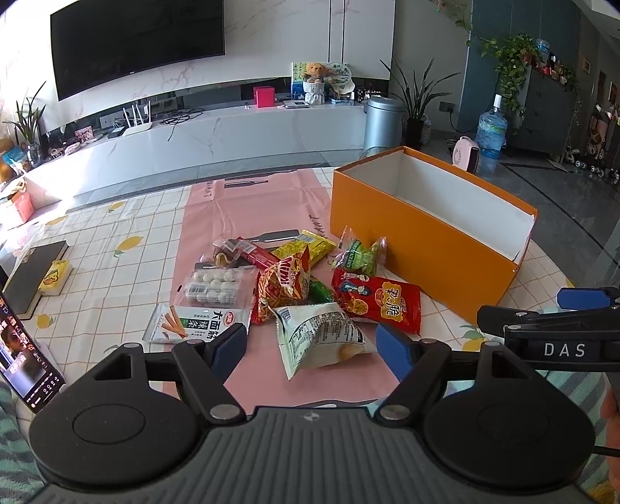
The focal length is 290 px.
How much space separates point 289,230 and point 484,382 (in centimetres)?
45.0

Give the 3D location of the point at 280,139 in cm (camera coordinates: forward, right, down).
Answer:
(174.3, -19.3, -77.6)

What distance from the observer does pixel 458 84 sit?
1.944 meters

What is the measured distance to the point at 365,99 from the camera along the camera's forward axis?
178.0cm

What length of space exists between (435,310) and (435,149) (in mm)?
2089

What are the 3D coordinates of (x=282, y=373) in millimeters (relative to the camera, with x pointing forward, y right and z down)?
(301, -31, 125)

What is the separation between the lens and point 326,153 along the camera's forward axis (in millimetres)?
1846

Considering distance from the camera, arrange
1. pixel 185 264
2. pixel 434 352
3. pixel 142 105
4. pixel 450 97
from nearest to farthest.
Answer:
pixel 434 352 < pixel 185 264 < pixel 142 105 < pixel 450 97

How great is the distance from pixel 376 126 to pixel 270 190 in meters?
1.349

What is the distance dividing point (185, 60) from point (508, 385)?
1.984 metres

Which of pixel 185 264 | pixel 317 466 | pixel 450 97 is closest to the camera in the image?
pixel 317 466

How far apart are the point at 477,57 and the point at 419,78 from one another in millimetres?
688

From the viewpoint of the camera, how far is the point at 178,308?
349 mm

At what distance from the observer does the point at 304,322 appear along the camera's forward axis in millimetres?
289

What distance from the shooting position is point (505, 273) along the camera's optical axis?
11.26 inches

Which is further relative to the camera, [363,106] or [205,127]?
[363,106]

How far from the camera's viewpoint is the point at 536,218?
0.367 m

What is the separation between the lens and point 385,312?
34.3cm

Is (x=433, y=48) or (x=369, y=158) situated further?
(x=433, y=48)

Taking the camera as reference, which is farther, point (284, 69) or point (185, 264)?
point (284, 69)

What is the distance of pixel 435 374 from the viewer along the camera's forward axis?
0.075 meters

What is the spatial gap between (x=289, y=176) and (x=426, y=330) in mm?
465

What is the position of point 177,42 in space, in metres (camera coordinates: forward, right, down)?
(1.237, -0.807, -1.317)
